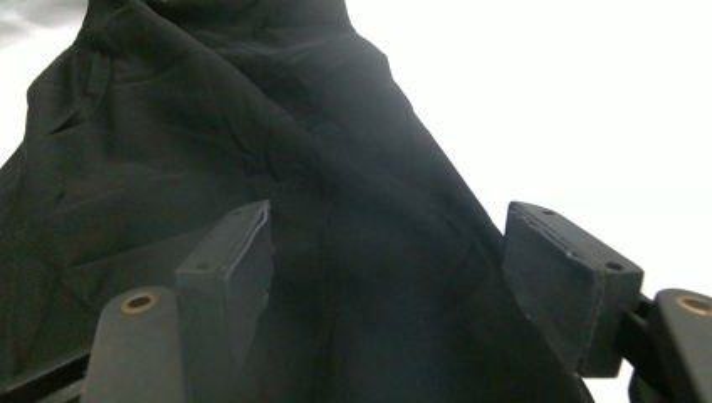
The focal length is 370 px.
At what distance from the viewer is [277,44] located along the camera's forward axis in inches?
8.91

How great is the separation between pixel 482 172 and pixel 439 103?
54 mm

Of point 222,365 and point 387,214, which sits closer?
point 222,365

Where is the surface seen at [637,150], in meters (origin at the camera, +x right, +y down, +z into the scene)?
(0.147, -0.026, 0.188)

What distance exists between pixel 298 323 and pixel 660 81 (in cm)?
25.5

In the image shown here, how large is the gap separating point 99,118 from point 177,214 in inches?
3.24

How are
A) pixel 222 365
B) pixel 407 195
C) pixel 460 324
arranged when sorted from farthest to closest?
pixel 407 195 → pixel 460 324 → pixel 222 365

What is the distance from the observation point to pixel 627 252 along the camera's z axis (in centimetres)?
15.5

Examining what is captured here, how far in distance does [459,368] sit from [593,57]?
0.749 ft

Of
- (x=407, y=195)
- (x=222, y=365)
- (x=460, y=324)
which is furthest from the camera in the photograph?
(x=407, y=195)

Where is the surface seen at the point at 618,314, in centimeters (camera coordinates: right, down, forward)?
(4.7, 2.0, 6.5)

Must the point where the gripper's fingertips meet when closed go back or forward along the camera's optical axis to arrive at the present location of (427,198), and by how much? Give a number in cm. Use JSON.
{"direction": "forward", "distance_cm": 4.5}

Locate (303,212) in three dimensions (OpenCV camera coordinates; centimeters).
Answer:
(-2.3, 0.5, 15.9)

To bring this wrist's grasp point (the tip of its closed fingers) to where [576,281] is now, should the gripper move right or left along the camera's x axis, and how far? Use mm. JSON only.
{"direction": "right", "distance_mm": 33}

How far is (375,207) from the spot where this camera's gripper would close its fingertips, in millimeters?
43

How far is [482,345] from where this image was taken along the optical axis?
4.39 inches

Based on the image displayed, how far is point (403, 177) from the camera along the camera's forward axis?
166 millimetres

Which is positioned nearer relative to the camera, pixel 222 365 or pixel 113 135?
pixel 222 365

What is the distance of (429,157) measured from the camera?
16.9 cm

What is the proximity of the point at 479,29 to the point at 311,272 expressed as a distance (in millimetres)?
216

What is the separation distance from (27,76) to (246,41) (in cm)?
13.8

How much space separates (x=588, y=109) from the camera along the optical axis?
20.7 centimetres

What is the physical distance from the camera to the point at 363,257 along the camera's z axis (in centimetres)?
13.7

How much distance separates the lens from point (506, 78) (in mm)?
224

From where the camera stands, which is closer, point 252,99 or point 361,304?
point 361,304

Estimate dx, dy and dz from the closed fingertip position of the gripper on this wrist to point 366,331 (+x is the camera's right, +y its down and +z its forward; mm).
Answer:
(-5, 35, 4)

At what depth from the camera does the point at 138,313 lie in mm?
63
